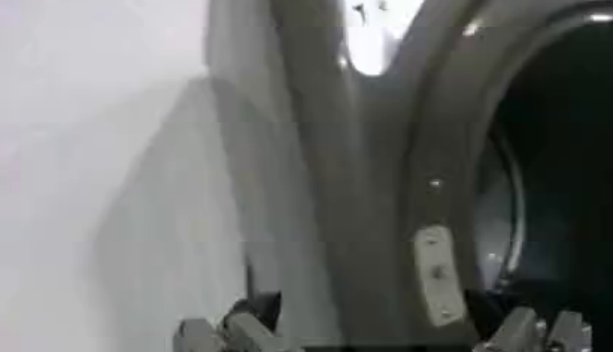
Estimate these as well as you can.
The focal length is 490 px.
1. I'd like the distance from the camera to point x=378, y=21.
The camera is 40.4 centimeters from point x=378, y=21.
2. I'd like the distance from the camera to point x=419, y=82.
The camera is 41.3 centimeters from point x=419, y=82.
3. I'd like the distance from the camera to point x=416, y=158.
The camera is 41.2 centimeters from point x=416, y=158.
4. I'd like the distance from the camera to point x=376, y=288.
The camera is 40.5 centimeters from point x=376, y=288.
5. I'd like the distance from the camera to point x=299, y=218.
The camera is 46.6 centimeters from point x=299, y=218.
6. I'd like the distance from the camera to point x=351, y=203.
The camera is 40.4 centimeters from point x=351, y=203.
